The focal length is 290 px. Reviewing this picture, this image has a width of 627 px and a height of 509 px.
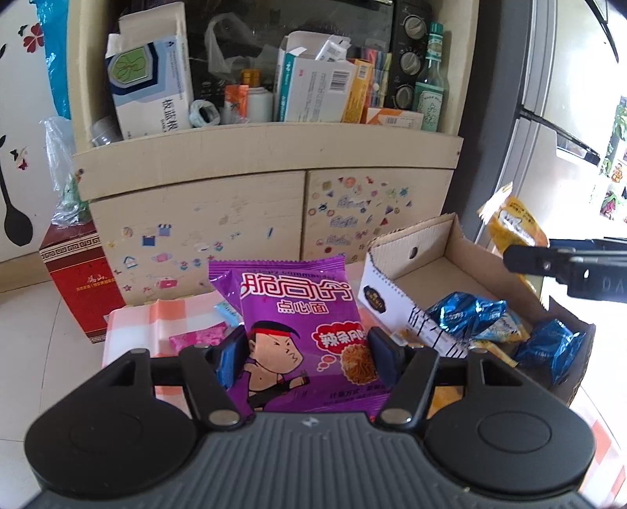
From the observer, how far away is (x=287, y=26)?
294mm

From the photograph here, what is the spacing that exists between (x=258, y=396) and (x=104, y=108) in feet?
1.123

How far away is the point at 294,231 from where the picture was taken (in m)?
0.385

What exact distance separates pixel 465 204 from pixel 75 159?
2.041ft

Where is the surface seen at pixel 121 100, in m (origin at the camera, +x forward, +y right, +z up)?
(0.225, -0.200, 0.172)

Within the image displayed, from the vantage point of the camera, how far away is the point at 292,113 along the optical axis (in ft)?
0.978

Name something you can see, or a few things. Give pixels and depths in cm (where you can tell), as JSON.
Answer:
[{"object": "cream cabinet", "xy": [270, 203], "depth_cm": 34.6}, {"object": "worktop", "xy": [129, 325], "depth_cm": 31.3}, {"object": "pink packet", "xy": [198, 336]}, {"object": "purple noodle-snack packet", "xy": [299, 325], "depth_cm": 12.6}, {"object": "open cardboard box", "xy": [396, 270], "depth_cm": 38.4}]

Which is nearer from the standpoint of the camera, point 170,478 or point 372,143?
point 170,478

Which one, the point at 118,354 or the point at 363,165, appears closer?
the point at 118,354

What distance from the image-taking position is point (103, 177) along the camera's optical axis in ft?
0.800

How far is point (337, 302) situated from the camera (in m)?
0.140

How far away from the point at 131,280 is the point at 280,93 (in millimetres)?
299

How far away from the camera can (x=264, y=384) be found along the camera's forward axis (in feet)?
0.359

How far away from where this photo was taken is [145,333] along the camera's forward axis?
305 mm

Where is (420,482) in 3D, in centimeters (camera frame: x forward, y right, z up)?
(3.9, 2.0, -4.1)

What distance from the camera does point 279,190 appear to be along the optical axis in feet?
1.114

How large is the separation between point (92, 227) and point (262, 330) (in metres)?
0.517

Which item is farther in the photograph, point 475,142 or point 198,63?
point 475,142
